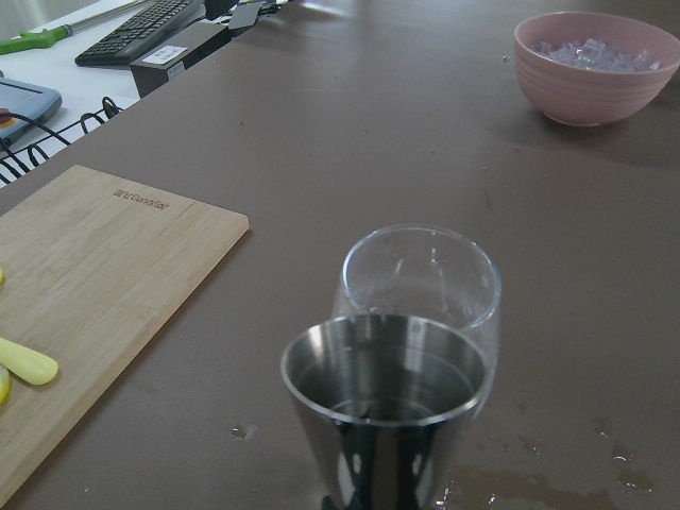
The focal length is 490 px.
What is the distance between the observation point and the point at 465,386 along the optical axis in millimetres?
172

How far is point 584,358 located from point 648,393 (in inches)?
1.92

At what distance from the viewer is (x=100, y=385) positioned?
0.375 metres

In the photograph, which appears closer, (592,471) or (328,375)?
(328,375)

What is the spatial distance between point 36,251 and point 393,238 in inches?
16.00

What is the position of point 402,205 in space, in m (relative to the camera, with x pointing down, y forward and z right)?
(-0.057, 0.536, 0.067)

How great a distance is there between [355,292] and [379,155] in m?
0.429

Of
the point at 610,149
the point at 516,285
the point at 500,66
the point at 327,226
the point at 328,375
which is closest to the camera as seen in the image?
the point at 328,375

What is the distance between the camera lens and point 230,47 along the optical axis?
85.9 cm

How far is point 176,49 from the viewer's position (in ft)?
3.135

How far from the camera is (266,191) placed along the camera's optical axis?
0.561m

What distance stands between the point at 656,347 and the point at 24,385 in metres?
0.492

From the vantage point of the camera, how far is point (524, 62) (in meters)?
0.606

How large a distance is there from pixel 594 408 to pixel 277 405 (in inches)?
9.20

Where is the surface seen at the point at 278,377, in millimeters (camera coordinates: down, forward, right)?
(94, 387, -48)

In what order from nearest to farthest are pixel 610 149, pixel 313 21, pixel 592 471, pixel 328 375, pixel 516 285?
pixel 328 375
pixel 592 471
pixel 516 285
pixel 610 149
pixel 313 21

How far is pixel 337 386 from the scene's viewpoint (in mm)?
186

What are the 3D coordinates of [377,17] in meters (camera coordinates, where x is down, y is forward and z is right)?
(-0.462, 0.950, 0.071)

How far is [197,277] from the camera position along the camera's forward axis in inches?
17.91

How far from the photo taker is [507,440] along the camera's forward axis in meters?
0.347

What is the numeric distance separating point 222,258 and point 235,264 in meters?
0.016

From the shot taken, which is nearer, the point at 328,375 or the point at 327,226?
the point at 328,375
